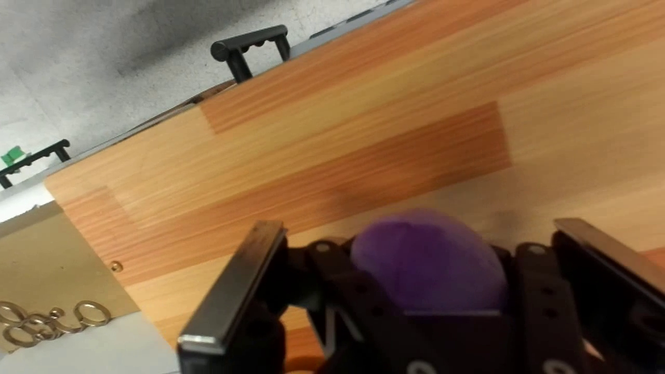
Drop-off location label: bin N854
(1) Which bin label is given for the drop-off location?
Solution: Bin N854
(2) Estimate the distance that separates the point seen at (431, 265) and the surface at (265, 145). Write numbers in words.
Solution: ten centimetres
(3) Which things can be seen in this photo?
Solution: A wooden surface, black handles, metal rings, a rounded purple object, a dark gripper, a bit of green and a grey floor are in view.
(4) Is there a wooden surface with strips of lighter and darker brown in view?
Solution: Yes, the surface has lighter and darker wood strips.
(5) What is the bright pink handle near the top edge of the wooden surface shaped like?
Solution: The handle is black, not pink, and bar-shaped.
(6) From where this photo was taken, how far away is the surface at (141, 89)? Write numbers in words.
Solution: eighty-one centimetres
